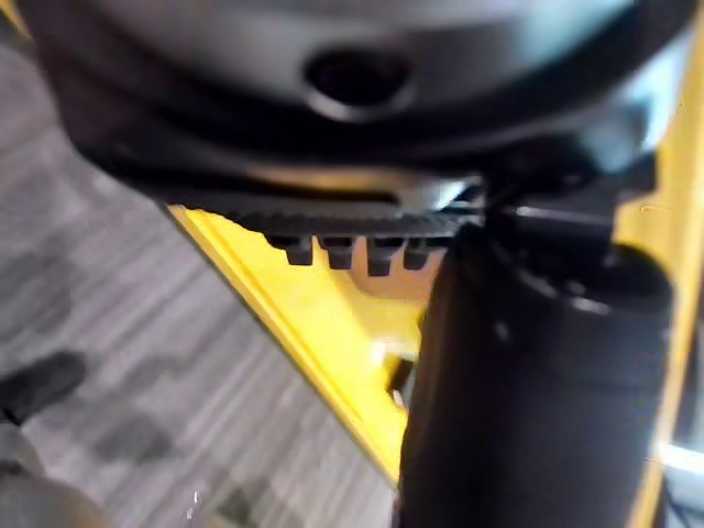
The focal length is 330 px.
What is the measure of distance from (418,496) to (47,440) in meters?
0.75

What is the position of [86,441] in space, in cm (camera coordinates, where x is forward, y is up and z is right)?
(57.4, -28.4, -49.5)

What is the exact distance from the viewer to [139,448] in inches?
25.03

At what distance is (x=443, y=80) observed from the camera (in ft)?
0.15

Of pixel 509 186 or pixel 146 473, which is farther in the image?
pixel 146 473

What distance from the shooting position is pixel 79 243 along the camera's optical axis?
54.4 cm

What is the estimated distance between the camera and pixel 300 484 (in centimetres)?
99.4

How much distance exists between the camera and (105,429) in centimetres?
59.2

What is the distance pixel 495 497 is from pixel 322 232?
6.4cm

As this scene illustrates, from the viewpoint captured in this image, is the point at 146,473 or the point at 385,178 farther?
the point at 146,473

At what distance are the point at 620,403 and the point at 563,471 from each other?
13mm

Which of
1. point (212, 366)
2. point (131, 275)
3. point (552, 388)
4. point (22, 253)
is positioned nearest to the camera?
point (552, 388)

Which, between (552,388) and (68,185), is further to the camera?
(68,185)

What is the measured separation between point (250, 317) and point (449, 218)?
76.9 cm

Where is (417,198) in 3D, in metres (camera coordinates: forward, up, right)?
(0.062, 0.016, 0.010)

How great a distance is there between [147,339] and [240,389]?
24.7 cm

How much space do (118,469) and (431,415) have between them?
80.3 cm

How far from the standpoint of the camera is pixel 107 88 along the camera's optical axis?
0.05 m

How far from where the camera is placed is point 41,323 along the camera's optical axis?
51.9 cm

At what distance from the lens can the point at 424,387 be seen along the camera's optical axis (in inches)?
2.41

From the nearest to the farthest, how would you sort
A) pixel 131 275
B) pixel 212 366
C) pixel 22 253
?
pixel 22 253 → pixel 131 275 → pixel 212 366

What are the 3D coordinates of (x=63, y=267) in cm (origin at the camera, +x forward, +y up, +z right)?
(53.2, 2.2, -49.6)

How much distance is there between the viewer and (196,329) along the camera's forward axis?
691 millimetres
